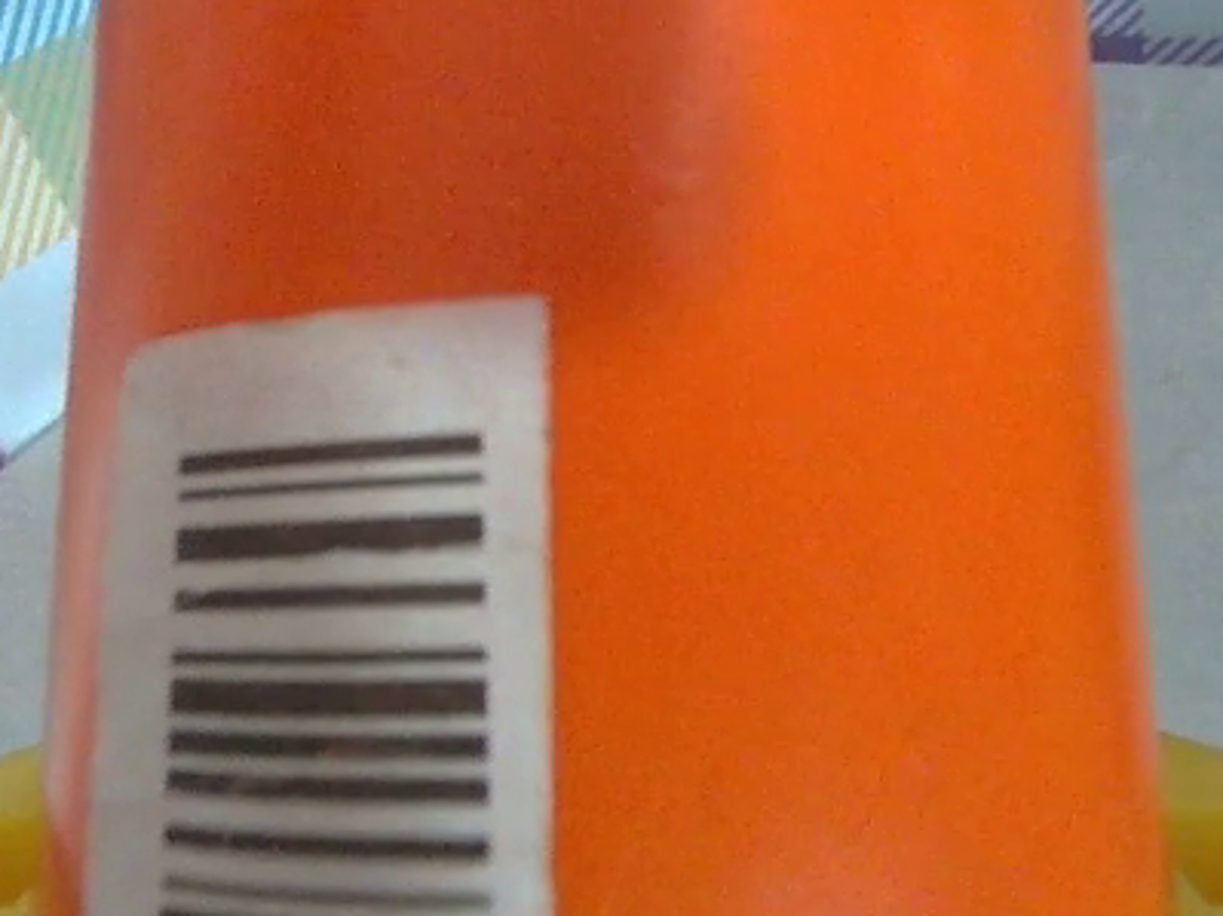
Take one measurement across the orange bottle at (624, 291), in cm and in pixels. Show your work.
Physical size ≈ 5.2 cm
Edges: (81, 291), (1104, 291)
Size in the image = 1104 - 81 = 1023 px
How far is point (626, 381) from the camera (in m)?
0.049
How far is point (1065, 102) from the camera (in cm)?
6.1
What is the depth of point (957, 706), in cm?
5.0
